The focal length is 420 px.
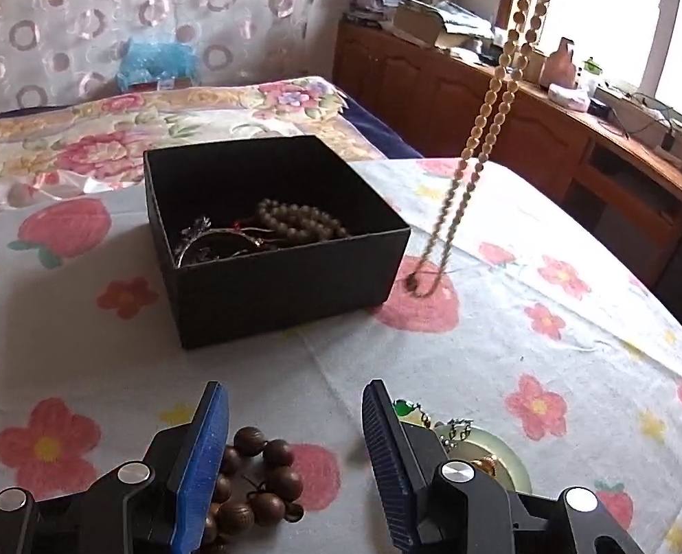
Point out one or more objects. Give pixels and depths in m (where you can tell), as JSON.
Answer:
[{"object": "grey bead bracelet", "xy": [302, 220]}, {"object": "dark brown bead bracelet", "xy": [246, 495]}, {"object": "pale jade bangle", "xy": [501, 462]}, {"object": "long cream bead necklace", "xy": [494, 94]}, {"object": "wooden counter", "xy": [538, 114], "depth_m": 1.262}, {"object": "black jewelry box", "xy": [270, 239]}]

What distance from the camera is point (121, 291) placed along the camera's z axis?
22.8cm

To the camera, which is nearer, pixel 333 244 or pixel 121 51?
pixel 333 244

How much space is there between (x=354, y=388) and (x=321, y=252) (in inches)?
2.79

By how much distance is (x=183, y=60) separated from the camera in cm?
169.5

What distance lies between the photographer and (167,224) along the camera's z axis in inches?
10.76

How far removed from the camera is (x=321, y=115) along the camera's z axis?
1280 mm

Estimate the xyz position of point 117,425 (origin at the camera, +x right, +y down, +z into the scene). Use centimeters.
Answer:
(-10.2, 6.9, 16.6)

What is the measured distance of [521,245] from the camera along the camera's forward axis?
1.167ft

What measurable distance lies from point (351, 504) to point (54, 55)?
2096mm

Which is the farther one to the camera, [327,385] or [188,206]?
[188,206]

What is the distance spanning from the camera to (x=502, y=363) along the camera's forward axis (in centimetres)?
24.4

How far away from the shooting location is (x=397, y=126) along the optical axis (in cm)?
189.2

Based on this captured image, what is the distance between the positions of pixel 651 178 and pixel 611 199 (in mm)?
164

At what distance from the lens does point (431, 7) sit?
4.892 ft

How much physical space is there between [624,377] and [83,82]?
2.16 meters

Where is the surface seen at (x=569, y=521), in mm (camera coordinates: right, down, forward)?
(42, 43, 59)
